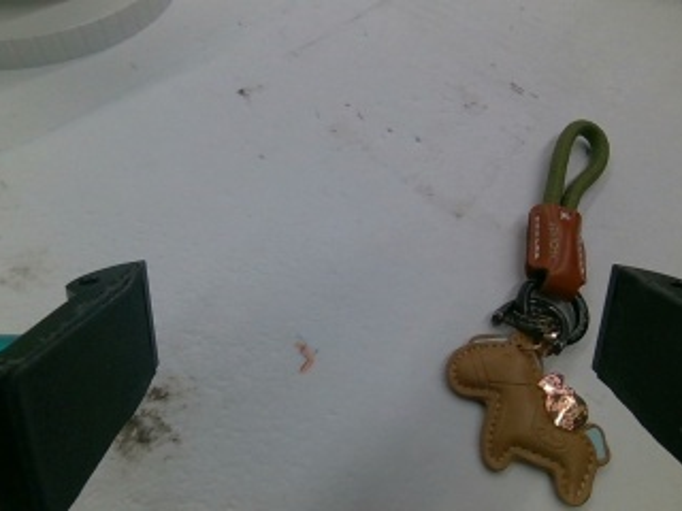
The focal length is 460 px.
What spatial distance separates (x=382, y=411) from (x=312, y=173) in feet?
0.346

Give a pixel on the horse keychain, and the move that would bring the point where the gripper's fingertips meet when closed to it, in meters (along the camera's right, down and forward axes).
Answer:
(525, 411), offset (0.054, 0.044, 0.038)

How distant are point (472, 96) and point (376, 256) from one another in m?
0.117

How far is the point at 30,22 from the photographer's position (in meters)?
0.220

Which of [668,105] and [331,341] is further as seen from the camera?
[668,105]

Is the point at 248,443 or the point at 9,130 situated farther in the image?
the point at 9,130

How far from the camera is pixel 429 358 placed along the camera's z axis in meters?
0.167

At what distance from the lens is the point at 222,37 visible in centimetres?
25.0

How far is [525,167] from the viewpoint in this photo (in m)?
0.223

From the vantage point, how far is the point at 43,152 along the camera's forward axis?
19.5 centimetres

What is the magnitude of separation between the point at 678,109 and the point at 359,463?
0.262 m

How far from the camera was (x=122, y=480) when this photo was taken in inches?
5.33

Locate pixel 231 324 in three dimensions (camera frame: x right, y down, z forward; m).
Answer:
(-0.039, 0.025, 0.165)

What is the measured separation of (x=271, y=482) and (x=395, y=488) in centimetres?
3.8

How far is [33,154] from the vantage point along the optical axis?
0.194m

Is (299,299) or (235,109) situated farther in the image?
(235,109)

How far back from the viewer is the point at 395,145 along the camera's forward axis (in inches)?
8.68

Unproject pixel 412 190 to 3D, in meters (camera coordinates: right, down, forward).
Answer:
(0.032, -0.029, 0.207)
